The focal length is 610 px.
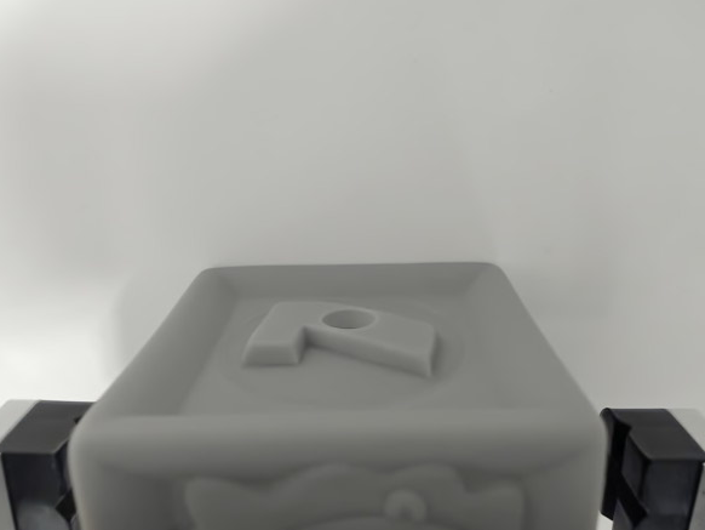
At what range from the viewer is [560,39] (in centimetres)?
10.1

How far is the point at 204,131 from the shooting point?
0.350ft

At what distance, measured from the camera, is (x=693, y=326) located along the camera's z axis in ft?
0.374

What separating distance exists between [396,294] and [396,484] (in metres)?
0.047

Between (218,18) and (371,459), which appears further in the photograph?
(218,18)

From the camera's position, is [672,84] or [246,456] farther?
[672,84]

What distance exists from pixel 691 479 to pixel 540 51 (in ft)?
0.229

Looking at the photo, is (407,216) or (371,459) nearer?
(371,459)

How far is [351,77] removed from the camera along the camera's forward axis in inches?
4.07

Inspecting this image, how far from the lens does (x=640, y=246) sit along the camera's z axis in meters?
0.110

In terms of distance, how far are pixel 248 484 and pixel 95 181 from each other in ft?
0.222

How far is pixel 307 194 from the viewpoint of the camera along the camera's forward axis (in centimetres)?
10.9

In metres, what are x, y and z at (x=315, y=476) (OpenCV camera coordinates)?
(-0.004, 0.022, 0.065)

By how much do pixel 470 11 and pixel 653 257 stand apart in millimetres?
54

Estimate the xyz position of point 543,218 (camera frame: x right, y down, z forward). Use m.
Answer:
(0.034, -0.008, 0.109)

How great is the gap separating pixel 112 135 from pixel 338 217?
0.136ft

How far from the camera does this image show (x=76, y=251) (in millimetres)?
114

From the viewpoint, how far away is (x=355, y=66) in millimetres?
103

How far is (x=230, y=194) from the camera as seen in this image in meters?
0.110

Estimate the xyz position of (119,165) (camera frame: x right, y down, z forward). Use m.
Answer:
(-0.041, -0.017, 0.109)

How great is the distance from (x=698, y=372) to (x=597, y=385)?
1.9 centimetres
